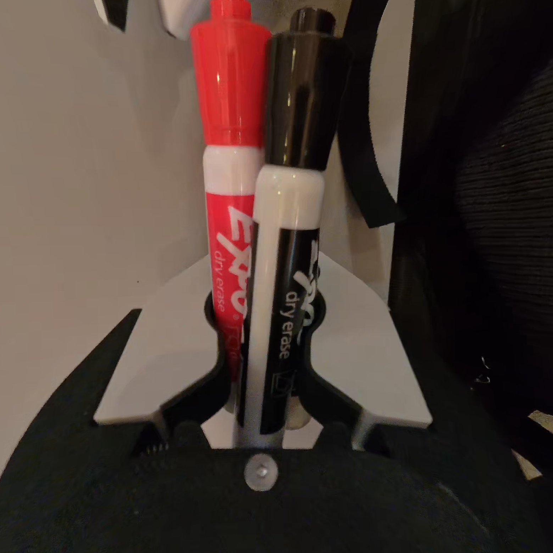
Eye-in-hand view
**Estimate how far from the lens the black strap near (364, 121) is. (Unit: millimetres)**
179 millimetres

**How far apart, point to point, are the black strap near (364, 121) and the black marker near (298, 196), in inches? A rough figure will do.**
6 inches

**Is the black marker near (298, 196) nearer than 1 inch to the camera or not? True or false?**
false

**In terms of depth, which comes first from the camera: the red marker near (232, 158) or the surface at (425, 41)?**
the red marker near (232, 158)

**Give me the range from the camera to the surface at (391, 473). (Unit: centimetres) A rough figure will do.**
5 centimetres

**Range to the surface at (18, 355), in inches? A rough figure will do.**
7 inches

